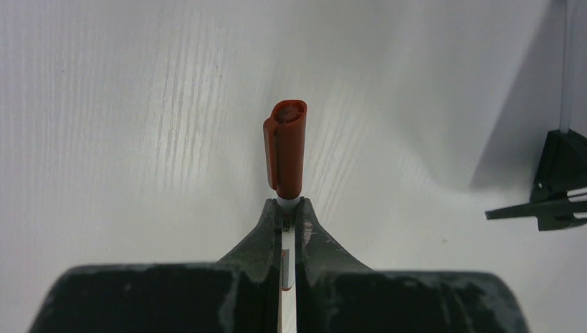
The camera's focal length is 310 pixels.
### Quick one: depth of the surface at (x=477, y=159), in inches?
8.4

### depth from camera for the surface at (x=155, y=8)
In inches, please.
6.2

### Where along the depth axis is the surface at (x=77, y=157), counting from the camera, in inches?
7.1

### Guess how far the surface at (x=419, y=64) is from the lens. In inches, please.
7.2

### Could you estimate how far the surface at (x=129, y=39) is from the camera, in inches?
6.3

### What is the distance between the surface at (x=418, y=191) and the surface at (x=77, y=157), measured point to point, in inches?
8.6

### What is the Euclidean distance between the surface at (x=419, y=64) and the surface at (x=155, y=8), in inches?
5.9

